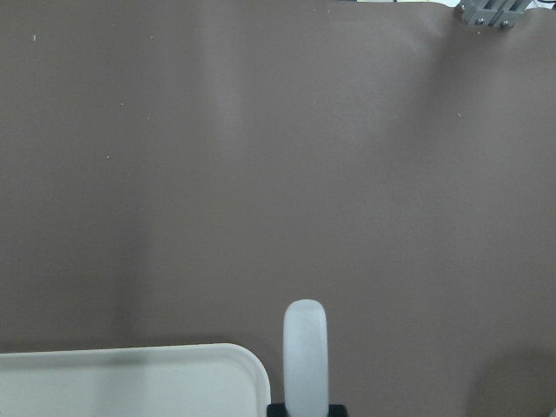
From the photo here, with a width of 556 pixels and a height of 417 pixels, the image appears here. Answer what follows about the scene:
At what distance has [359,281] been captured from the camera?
0.354 m

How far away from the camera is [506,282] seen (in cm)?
37.4

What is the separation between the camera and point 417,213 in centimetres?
38.8

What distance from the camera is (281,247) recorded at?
1.171 ft

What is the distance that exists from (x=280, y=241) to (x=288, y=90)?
0.543 feet

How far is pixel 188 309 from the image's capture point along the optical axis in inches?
12.84

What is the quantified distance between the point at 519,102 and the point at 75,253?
48.9 cm

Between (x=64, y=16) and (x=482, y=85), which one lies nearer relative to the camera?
(x=64, y=16)

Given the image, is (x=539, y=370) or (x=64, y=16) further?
(x=64, y=16)

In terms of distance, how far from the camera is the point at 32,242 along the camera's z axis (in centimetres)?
32.9

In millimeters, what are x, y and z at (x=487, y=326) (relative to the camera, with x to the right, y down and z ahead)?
(185, 102, 356)

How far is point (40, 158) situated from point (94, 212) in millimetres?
72

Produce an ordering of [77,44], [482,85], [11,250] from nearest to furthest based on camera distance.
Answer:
[11,250]
[77,44]
[482,85]

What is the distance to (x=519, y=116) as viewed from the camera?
0.453 m

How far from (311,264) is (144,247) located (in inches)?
5.64

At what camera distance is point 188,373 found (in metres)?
0.307

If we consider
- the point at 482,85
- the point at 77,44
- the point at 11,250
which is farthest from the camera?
the point at 482,85

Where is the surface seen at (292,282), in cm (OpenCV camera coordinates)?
(1.2, 6.2, 34.6)

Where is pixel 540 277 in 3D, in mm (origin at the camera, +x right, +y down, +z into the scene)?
(248, 63, 381)

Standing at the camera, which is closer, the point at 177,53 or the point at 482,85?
the point at 177,53

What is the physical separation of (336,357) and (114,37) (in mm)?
380

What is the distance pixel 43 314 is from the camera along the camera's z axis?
310 millimetres

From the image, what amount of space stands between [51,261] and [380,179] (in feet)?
0.985
